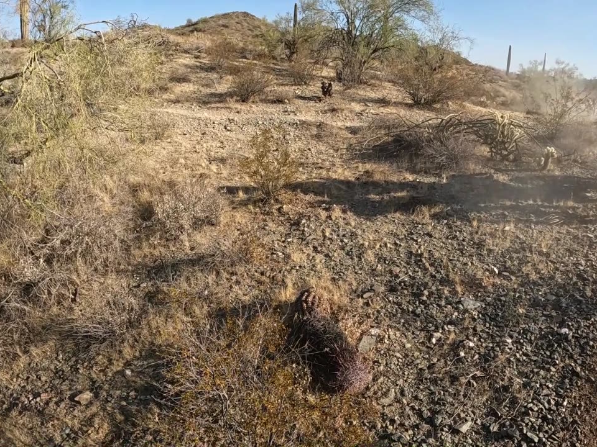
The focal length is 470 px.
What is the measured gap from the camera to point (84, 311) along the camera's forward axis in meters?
5.13

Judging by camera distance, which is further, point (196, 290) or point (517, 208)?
point (517, 208)

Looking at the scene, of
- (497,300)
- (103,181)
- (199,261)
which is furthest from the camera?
(103,181)

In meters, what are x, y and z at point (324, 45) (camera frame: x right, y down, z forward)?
(0.94, -6.28, 16.65)

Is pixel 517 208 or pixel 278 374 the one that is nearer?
pixel 278 374

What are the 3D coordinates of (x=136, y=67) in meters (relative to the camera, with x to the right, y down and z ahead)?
(-2.17, -2.10, 6.60)

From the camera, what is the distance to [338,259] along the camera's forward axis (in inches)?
221

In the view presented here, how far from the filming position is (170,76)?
48.6 feet

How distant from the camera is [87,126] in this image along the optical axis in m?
6.09

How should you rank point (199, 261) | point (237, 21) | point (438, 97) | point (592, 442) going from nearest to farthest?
1. point (592, 442)
2. point (199, 261)
3. point (438, 97)
4. point (237, 21)

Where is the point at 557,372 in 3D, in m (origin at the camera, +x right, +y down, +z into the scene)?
(2.17, 1.25, 3.82)

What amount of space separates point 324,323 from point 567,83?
548 inches

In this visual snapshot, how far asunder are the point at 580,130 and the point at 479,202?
4.31 m

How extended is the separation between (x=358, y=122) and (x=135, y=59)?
5910mm

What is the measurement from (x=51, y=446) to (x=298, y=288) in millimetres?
2478

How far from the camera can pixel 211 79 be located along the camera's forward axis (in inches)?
593

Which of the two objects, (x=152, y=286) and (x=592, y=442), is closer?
(x=592, y=442)

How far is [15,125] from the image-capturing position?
5.36 m

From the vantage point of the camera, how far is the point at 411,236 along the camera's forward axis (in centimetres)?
600

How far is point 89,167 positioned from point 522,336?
5.44m

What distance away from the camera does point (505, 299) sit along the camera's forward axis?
470 cm

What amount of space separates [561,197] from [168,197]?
5535 mm

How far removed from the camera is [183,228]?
6113mm
